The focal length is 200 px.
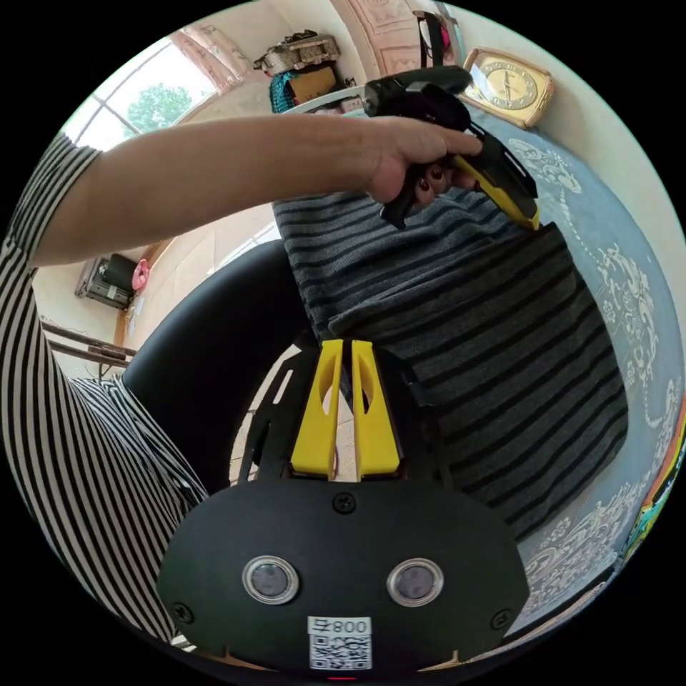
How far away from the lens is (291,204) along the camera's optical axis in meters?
0.271

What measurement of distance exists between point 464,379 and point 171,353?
1.105 ft

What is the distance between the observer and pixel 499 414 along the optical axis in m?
0.157

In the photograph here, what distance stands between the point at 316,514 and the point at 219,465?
275 mm

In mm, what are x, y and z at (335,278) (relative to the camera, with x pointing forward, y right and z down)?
(238, -7, -89)

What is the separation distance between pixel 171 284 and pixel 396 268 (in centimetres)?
230.3

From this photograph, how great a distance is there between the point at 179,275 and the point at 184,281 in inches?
6.92

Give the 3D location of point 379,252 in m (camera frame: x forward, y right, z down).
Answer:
(0.231, 0.048, -0.121)

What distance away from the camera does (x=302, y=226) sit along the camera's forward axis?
26.4 centimetres

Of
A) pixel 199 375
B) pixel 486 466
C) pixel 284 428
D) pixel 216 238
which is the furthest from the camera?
pixel 216 238

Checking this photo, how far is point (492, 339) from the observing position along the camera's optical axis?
173 millimetres

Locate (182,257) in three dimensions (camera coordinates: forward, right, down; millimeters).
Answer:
(1598, -1672, -978)

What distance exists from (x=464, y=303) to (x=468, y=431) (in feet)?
0.425

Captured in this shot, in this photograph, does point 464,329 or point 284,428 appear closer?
point 284,428

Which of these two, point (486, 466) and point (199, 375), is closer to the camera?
point (486, 466)

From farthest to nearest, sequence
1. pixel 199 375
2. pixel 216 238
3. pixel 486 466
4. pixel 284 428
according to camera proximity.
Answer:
pixel 216 238 → pixel 199 375 → pixel 486 466 → pixel 284 428

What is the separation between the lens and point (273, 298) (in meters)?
0.254

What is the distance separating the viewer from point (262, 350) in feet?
0.882

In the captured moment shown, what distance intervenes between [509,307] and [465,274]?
0.061 m

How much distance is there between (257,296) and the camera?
9.74 inches

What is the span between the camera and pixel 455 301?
18.8 centimetres

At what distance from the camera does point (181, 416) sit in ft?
0.643

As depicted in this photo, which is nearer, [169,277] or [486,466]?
[486,466]
